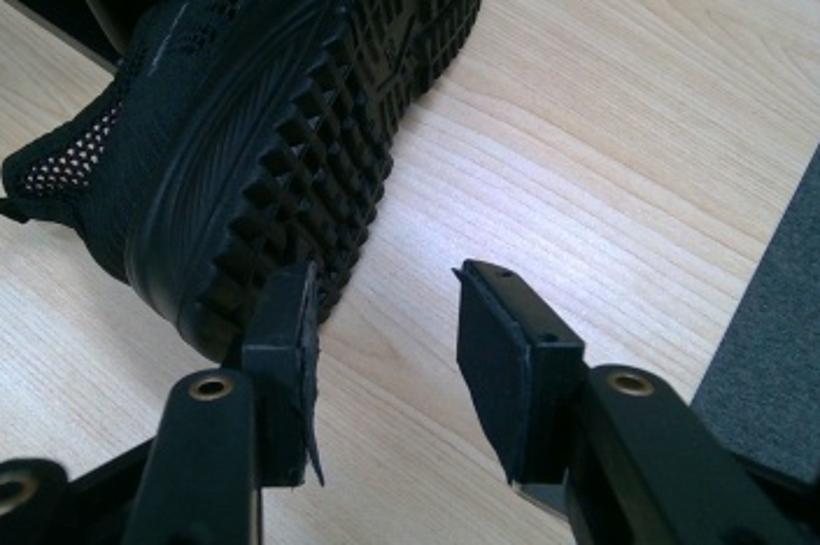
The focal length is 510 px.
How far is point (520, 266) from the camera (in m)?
0.211
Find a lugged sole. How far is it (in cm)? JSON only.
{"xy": [301, 215], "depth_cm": 15.2}
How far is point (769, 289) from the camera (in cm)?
89.8
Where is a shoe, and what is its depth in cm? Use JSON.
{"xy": [210, 175], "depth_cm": 13.1}
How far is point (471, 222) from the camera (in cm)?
21.6
